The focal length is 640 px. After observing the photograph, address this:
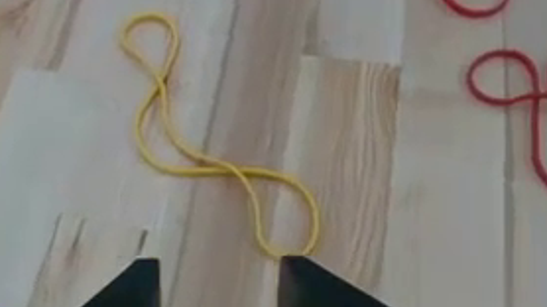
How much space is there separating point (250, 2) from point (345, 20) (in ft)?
0.151

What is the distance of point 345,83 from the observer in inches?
11.61

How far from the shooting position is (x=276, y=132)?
28.0cm

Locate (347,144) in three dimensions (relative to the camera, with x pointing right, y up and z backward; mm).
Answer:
(30, 4, -279)

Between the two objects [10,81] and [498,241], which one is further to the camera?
[10,81]

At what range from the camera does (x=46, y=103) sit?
0.929 ft

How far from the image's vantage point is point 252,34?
1.007 ft

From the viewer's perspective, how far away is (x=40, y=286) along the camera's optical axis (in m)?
0.240

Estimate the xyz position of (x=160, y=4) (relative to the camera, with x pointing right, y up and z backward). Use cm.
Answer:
(-5.7, 7.4, -31.5)

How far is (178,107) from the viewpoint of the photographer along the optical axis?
285mm

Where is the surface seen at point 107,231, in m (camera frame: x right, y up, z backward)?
(-0.068, -0.032, -0.254)

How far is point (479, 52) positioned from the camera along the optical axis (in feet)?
1.005

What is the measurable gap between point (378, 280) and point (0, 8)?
224mm

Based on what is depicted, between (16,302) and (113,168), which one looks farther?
(113,168)

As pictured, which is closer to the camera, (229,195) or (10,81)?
(229,195)

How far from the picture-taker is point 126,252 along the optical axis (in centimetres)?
25.0

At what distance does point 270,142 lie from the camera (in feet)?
0.912

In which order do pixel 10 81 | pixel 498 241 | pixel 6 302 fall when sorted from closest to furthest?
pixel 6 302 → pixel 498 241 → pixel 10 81

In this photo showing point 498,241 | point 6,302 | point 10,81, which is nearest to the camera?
point 6,302

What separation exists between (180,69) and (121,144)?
47 mm

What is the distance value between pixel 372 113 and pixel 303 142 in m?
0.033

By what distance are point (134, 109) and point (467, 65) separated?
0.490 ft

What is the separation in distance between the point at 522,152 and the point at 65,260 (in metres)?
0.192
